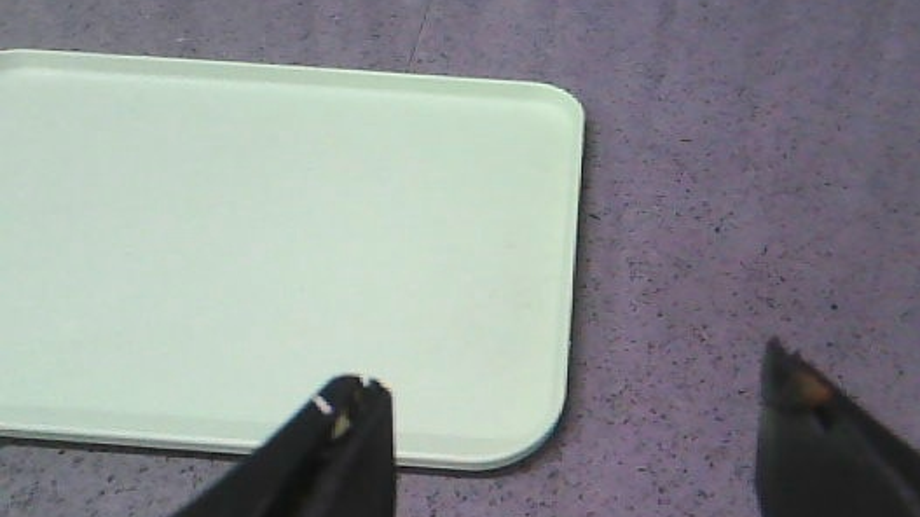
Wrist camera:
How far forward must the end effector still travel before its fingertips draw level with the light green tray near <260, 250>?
Approximately 280 millimeters

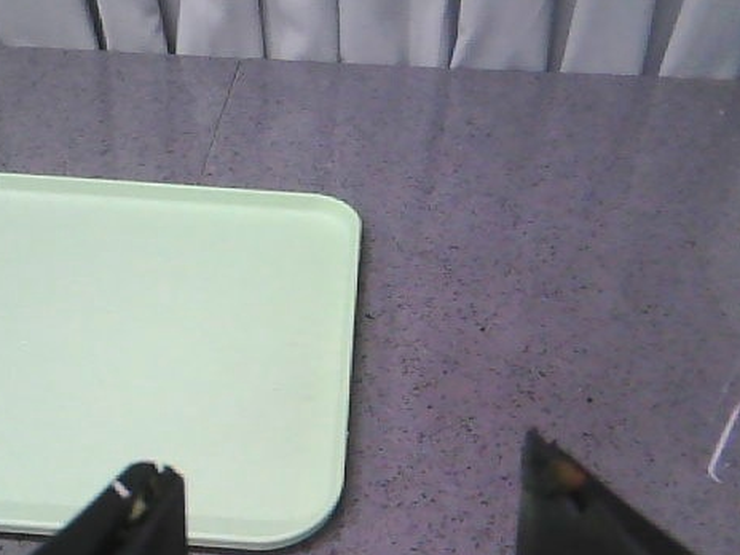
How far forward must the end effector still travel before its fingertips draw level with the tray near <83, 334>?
Approximately 290 millimeters

